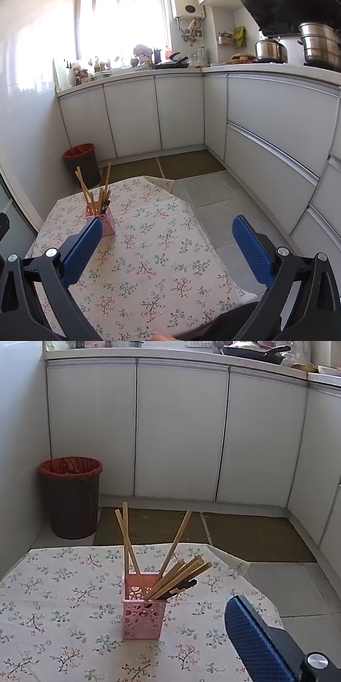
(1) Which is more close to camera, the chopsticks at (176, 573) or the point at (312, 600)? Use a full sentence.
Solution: When the chopsticks at (176, 573) and the point at (312, 600) are compared by distance to the camera, the closer is the chopsticks at (176, 573).
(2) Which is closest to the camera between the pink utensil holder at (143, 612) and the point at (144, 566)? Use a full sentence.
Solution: In the depth comparison of the pink utensil holder at (143, 612) and the point at (144, 566), the closer one is the pink utensil holder at (143, 612).
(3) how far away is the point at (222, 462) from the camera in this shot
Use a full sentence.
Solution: From where the picture was taken, the point at (222, 462) is about 138.5 centimeters away.
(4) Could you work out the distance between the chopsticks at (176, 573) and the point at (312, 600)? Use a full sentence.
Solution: A straight line from the chopsticks at (176, 573) to the point at (312, 600) would be 83.7 centimeters long.
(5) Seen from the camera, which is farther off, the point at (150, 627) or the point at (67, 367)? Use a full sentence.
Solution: Of the point at (150, 627) and the point at (67, 367), the one farther from the camera is the point at (67, 367).
